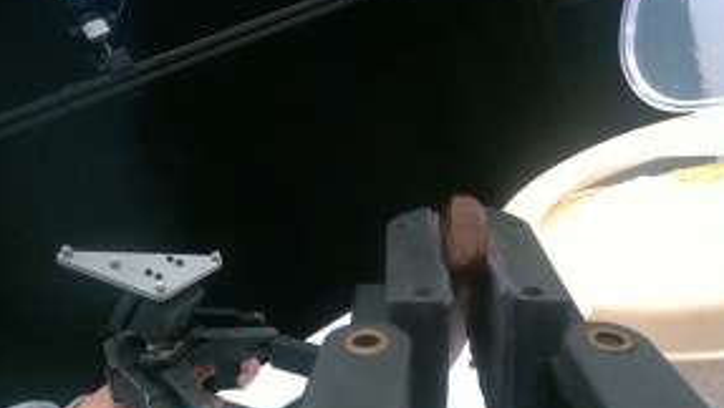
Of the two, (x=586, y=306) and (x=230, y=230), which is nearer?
(x=586, y=306)

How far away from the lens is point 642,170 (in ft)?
1.005

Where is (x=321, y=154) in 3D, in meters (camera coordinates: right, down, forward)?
(-0.090, -0.112, 1.281)

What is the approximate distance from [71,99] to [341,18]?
57.6cm

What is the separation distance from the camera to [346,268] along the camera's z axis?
1.350m

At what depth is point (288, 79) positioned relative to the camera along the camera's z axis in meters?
1.226

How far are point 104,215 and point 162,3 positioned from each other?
0.428 m

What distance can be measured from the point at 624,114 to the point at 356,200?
77.1 cm

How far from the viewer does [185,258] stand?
1.165ft

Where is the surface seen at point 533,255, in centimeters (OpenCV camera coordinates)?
(2.8, 0.8, 8.7)

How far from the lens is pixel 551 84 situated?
1.514 meters

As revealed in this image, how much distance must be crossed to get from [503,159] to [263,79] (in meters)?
0.685

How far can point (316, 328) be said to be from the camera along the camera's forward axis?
4.401 feet

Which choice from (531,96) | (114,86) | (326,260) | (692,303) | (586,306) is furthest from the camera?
(531,96)

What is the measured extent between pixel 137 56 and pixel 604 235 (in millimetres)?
1047

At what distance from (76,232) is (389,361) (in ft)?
3.842

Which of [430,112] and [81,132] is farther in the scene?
[430,112]

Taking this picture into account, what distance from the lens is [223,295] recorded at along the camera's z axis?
123.4 centimetres

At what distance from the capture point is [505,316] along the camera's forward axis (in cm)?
7.6

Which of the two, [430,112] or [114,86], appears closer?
[114,86]

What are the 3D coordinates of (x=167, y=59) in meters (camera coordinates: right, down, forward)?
(-0.374, -0.281, 1.105)

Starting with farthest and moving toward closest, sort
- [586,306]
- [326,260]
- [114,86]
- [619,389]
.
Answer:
[326,260] → [114,86] → [586,306] → [619,389]

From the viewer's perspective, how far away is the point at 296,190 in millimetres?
1267
